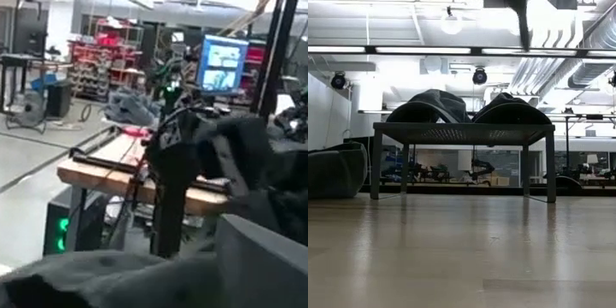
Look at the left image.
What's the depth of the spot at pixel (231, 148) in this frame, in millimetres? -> 355 mm
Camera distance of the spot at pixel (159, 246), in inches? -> 27.3 in
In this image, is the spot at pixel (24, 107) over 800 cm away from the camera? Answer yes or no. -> no
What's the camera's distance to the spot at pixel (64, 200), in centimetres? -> 230.2 cm
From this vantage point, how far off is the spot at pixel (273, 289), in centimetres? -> 8.8 cm
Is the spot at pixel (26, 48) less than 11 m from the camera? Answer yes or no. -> yes
